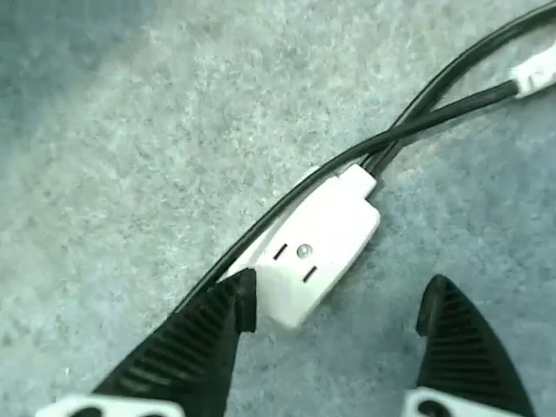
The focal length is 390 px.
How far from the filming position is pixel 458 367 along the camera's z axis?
0.087 meters

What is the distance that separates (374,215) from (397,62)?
0.178 feet

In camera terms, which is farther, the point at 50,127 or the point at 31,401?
the point at 31,401

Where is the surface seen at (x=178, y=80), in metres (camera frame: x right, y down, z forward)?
(-0.038, -0.045, 0.137)

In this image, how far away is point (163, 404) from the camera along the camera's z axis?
2.99 inches

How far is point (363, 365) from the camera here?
15.9 centimetres

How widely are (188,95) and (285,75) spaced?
3.5cm

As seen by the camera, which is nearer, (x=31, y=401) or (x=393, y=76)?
(x=393, y=76)

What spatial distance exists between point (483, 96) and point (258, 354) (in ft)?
0.415

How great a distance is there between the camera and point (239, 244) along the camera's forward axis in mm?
144

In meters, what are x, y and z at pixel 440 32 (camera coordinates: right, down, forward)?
(0.052, -0.060, 0.133)

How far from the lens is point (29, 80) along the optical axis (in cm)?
13.7

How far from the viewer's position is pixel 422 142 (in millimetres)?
140

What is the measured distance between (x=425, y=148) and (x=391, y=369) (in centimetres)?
8.9

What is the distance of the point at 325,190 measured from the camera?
0.404 ft

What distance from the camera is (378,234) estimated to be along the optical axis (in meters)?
0.147

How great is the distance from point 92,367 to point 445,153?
16.1 centimetres

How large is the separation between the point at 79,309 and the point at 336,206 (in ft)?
0.360

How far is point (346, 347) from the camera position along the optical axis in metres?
0.157

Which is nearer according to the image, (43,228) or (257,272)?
(257,272)

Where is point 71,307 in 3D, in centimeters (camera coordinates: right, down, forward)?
(-8.5, 3.9, 15.4)
